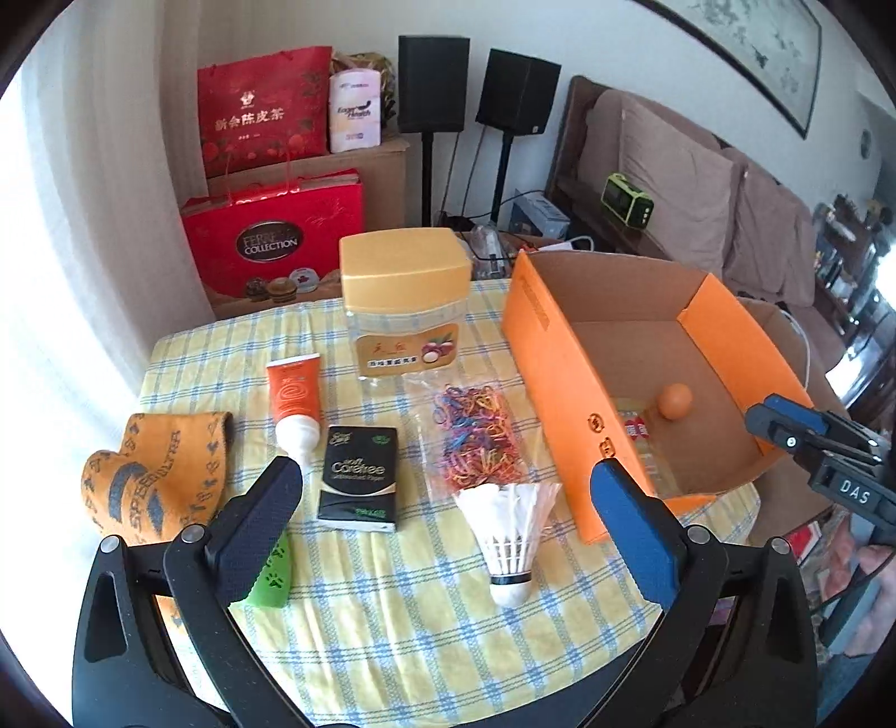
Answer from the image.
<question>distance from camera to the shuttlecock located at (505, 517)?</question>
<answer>18.9 centimetres</answer>
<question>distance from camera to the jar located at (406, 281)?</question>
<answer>21.5 centimetres</answer>
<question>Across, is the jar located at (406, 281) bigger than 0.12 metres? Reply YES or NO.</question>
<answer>NO</answer>
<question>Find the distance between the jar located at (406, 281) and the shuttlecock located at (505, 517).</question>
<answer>15.7 centimetres</answer>
